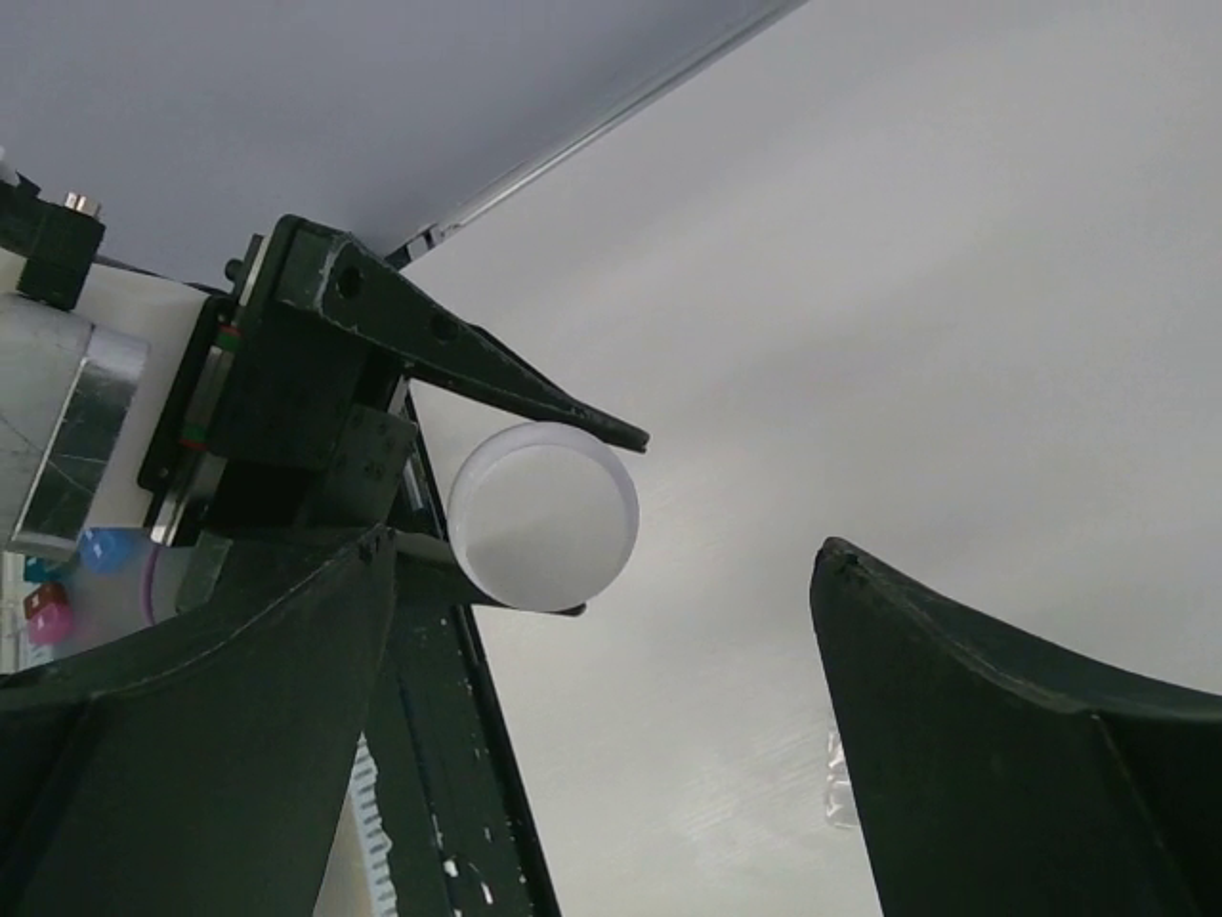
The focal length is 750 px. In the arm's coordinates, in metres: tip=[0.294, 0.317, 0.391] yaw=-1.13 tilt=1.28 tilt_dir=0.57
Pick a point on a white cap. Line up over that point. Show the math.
White cap: at (545, 511)
Going straight down, the gripper lands at: (830, 692)
Gap right in the picture: about -0.020 m
Gap up in the picture: about 0.014 m
Picture right, in the arm's axes = (cos(yaw), sin(yaw)) = (cos(-1.13), sin(-1.13)) = (0.427, -0.904)
Picture up, in the arm's axes = (-sin(yaw), cos(yaw)) = (0.904, 0.427)
Move = gap right * picture right + gap up * picture up = -0.020 * (0.427, -0.904) + 0.014 * (0.904, 0.427) = (0.004, 0.024) m
Target = tip + move = (0.294, 0.317) + (0.004, 0.024) = (0.298, 0.341) m
Distance to move = sqrt(0.004^2 + 0.024^2) = 0.024 m
Already lined up (within 0.02 m)? 0.024 >= 0.02, so no
